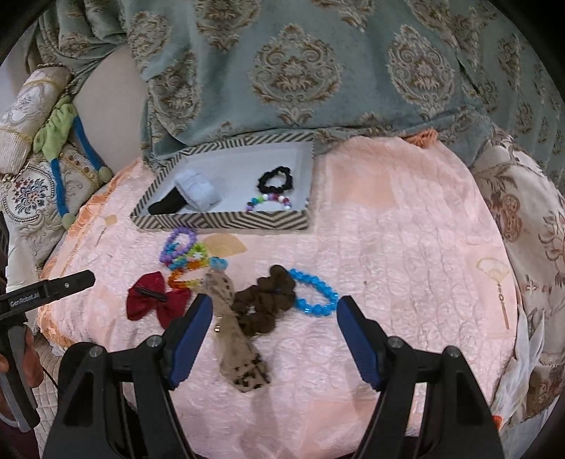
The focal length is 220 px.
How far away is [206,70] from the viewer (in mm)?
373

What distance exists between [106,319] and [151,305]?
106mm

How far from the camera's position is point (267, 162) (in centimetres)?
40.4

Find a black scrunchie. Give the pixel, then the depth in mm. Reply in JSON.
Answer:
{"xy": [275, 179], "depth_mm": 363}

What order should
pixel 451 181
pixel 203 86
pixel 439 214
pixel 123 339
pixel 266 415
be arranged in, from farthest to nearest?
pixel 203 86 > pixel 451 181 > pixel 439 214 > pixel 123 339 > pixel 266 415

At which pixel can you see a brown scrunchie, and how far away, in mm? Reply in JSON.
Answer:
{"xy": [265, 303], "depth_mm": 196}

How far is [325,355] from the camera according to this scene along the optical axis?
17.2 cm

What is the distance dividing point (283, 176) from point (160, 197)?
0.882 feet

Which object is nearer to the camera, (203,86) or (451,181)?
(451,181)

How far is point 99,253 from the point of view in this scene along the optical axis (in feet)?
1.185

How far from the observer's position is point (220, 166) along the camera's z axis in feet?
1.419

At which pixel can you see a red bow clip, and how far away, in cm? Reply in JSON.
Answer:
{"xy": [159, 298], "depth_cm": 22.7}

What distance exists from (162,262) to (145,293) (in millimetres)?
71

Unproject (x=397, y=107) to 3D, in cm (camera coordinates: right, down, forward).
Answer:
(26.9, -28.8, 34.4)

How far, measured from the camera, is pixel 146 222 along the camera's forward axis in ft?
1.124

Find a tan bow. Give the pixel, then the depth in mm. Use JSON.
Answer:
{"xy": [235, 338], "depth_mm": 170}

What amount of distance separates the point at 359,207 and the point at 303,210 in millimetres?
91

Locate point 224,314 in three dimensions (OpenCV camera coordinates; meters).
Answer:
(-0.047, 0.071, 0.196)

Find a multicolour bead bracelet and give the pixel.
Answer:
[270,202]

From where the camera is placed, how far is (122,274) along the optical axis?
0.294 m

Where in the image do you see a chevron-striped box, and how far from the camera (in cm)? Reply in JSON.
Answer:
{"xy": [226, 222], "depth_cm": 30.0}

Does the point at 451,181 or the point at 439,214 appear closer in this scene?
the point at 439,214

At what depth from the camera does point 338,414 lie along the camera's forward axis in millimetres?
132
